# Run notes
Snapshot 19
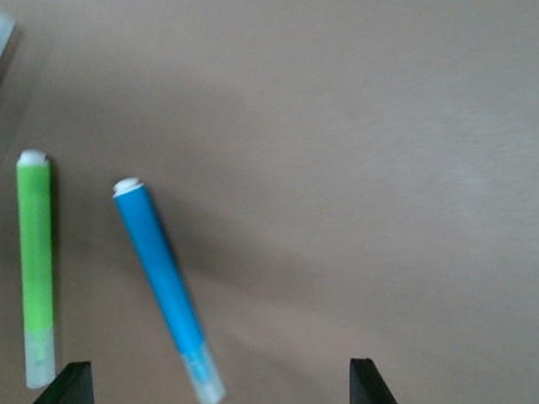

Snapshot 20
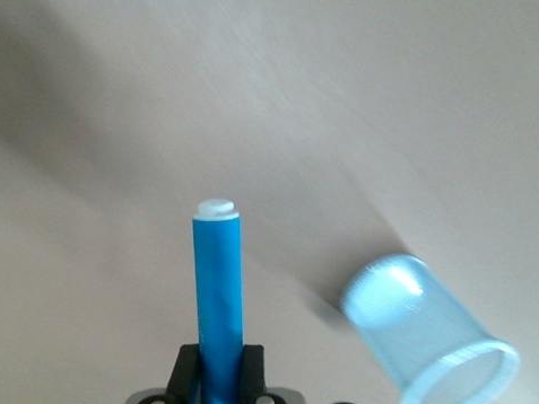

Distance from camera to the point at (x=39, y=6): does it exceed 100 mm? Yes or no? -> yes
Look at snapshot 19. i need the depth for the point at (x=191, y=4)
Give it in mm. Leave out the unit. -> 211
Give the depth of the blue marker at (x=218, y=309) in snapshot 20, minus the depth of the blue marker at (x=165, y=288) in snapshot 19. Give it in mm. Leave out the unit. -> -89
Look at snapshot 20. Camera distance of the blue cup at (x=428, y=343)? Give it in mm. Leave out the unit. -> 298
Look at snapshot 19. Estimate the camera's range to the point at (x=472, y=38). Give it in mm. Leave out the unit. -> 213
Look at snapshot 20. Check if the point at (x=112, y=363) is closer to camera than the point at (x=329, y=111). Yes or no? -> no
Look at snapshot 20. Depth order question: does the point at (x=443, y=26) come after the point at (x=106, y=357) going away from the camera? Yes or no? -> no
